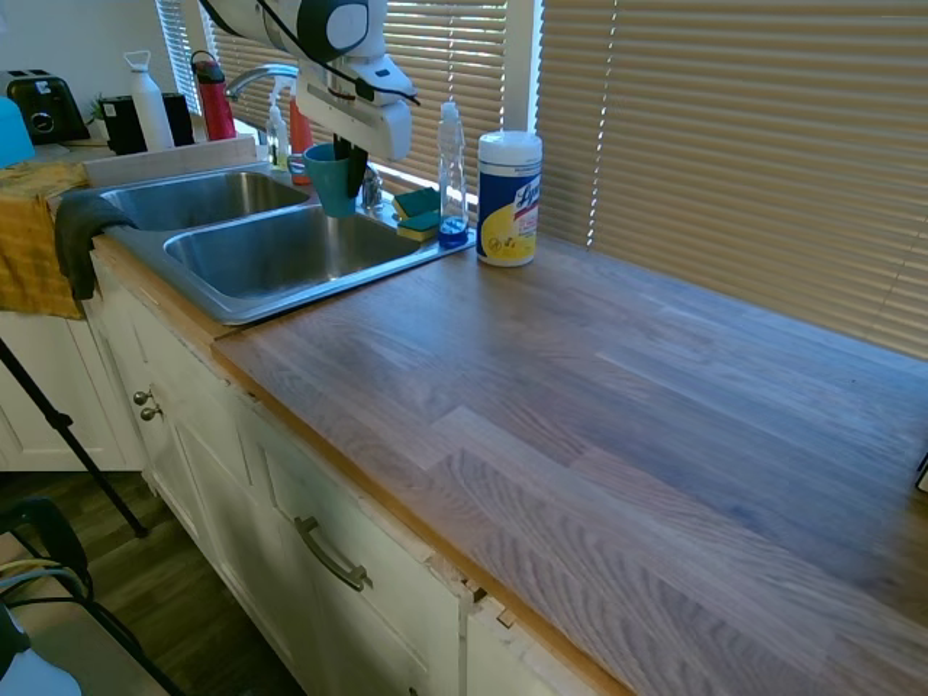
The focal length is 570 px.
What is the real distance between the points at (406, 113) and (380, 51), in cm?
7.9
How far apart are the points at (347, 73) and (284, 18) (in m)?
0.12
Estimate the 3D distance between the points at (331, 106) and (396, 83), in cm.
12.0
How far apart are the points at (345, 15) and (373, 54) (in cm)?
9.5
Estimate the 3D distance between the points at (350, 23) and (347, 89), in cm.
10.3
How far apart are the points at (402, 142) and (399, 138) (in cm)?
0.9
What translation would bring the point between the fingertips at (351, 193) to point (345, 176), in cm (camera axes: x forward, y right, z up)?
-2.9, -0.3, 1.8
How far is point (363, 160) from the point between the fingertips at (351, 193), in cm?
6.7
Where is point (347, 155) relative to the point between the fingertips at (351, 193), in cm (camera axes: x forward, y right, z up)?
-5.5, 0.4, 4.0
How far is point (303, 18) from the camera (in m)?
0.60
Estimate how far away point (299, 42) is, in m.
0.62
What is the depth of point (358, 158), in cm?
83.3
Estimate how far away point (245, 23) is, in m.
0.64
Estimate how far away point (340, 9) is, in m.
0.61
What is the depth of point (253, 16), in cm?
62.5
